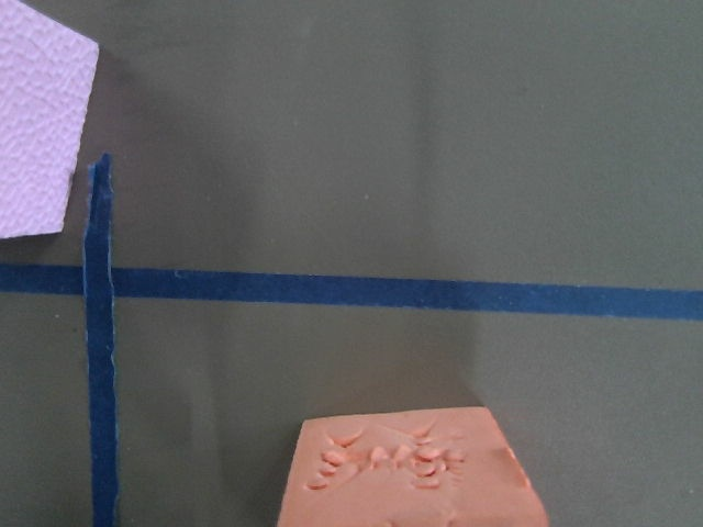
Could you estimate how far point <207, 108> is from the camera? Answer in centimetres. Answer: 15.9 cm
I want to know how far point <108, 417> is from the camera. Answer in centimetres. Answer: 17.3 cm
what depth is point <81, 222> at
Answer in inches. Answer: 6.5 in
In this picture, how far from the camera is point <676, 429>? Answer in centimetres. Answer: 17.1 cm
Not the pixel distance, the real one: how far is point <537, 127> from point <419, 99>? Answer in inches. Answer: 1.5 in
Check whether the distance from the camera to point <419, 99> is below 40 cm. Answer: yep
